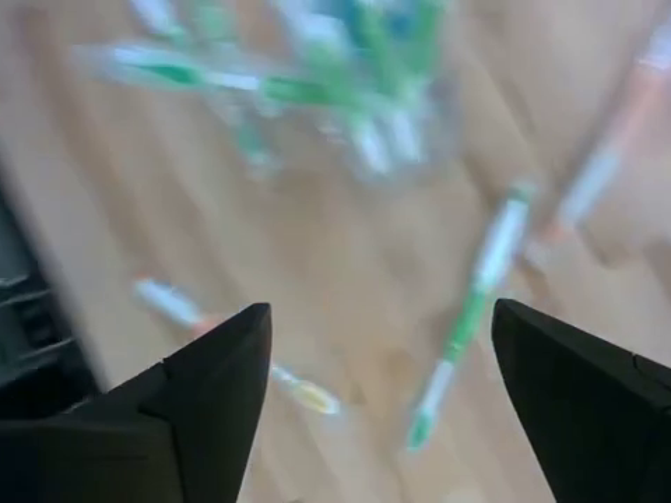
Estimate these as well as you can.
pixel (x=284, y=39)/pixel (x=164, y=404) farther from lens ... pixel (x=284, y=39)
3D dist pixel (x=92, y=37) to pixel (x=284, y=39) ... 15 centimetres
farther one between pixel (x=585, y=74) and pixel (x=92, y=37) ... pixel (x=92, y=37)
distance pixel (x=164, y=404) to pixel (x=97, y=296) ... 34 centimetres
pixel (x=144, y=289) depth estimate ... 35 centimetres
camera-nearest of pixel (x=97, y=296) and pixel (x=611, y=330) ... pixel (x=611, y=330)
